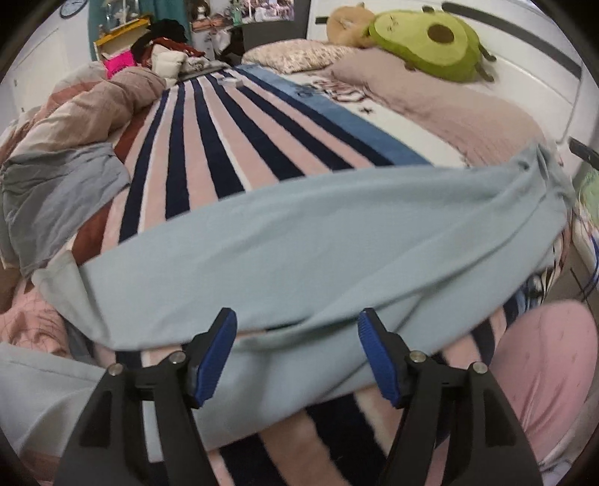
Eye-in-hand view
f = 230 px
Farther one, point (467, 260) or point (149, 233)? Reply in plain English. Between point (467, 260) and point (149, 233), the object deeper in the scene is point (149, 233).
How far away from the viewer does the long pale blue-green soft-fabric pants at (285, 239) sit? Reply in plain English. The long pale blue-green soft-fabric pants at (285, 239) sits 0.204 m from the camera.
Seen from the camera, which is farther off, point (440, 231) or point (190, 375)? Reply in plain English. From the camera's viewpoint, the farther of point (440, 231) and point (190, 375) is point (440, 231).
